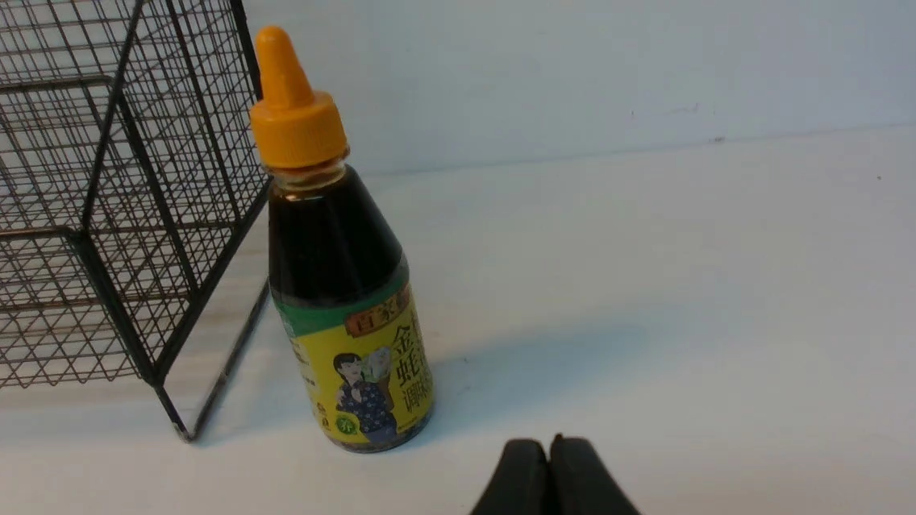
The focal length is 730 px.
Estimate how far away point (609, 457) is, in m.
0.321
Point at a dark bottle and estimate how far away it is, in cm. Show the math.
Location: (343, 274)
Opposite edges: (268, 259), (385, 218)
Size in pixels = √((385 − 268)² + (259 − 218)²) = 124 px
Physical size ≈ 4.7 cm
Depth = focal length × physical size / size in pixels = 730 × 4.7 / 124 = 27.7 cm
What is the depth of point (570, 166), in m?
0.582
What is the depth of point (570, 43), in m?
0.541
